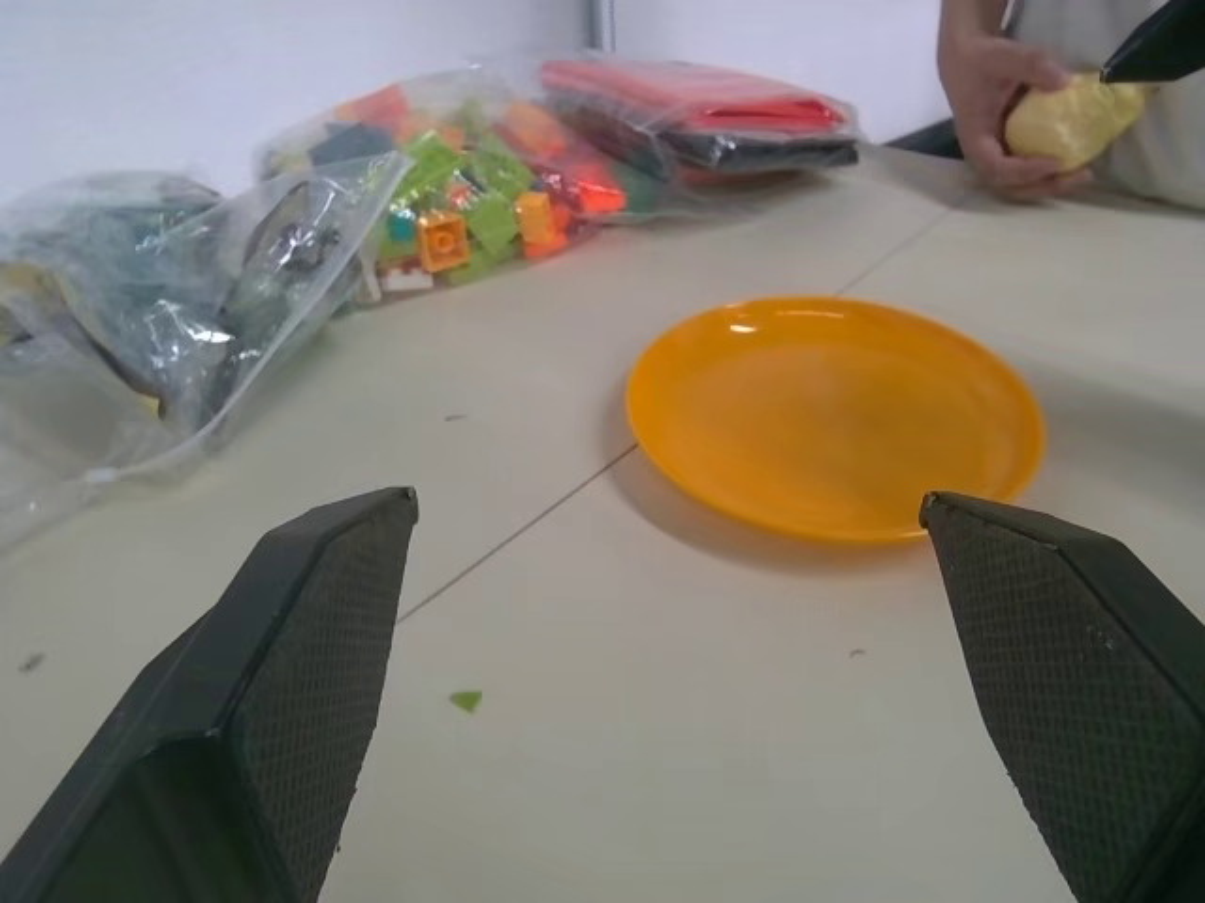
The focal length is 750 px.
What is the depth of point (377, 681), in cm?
8.6
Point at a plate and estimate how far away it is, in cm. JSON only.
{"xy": [836, 414], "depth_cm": 37.9}
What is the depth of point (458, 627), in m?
0.286
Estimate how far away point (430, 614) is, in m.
0.292
